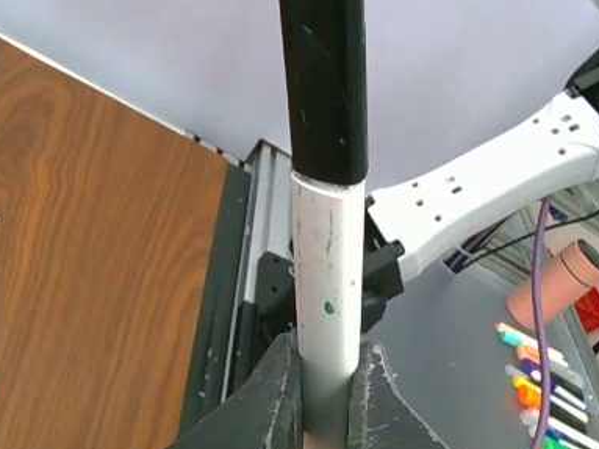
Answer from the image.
i need the depth for the black cap at x=326, y=68
Use mm.
Answer:
Approx. 87 mm
Please estimate how far the surface at x=332, y=441 lies from the black cap at x=326, y=68. Use mm.
Answer:
Approx. 76 mm
How far off is the surface at x=38, y=177 from whoever took this picture? Use mm.
Answer:
Approx. 527 mm
How far is the surface at x=249, y=28 located from the surface at x=416, y=440? Use mm.
Answer:
Approx. 643 mm
i need the depth for the surface at x=354, y=299
Use mm.
Answer:
Approx. 110 mm
What's the camera depth reading for the surface at x=416, y=440? Use mm.
Answer:
Approx. 83 mm
Compute the norm of the vector from the surface at x=222, y=119 to the surface at x=225, y=132. Use mm.
Answer:
Approx. 16 mm
Is the surface at x=249, y=28 located more distant from the camera compared to the surface at x=332, y=441? (yes/no)
Answer:
Yes
